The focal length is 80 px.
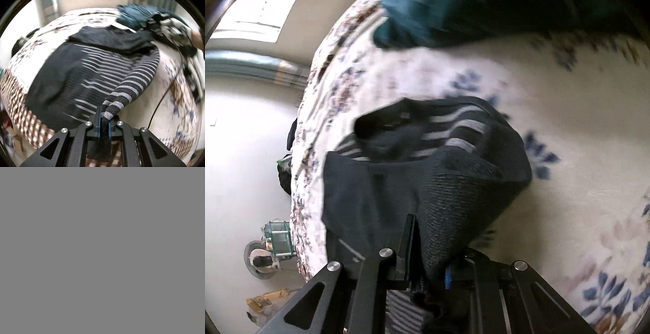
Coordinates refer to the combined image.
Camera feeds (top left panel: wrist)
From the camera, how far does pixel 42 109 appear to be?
179mm

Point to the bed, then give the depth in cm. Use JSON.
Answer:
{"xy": [166, 102], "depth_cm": 21.1}

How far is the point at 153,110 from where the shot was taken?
0.659 ft

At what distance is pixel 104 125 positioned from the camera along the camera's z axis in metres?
0.09

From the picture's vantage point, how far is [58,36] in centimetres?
39.0

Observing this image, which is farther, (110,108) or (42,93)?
(42,93)

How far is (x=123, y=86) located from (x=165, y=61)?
0.39m

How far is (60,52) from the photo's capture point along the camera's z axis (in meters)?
0.29

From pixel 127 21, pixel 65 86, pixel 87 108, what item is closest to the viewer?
pixel 87 108

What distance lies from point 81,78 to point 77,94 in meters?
0.05

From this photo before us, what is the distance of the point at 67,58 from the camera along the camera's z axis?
0.28m

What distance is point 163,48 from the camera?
382 millimetres

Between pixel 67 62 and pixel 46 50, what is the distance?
211mm

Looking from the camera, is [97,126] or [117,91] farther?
[117,91]

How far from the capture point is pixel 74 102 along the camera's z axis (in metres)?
0.20

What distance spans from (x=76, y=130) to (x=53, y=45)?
17.93 inches

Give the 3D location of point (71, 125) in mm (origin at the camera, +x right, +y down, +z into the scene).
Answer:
(-78, 94, 168)

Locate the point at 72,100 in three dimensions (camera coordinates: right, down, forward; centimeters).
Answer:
(-8.5, 3.7, 20.3)

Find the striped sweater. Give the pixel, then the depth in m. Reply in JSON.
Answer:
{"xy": [105, 71], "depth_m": 0.253}
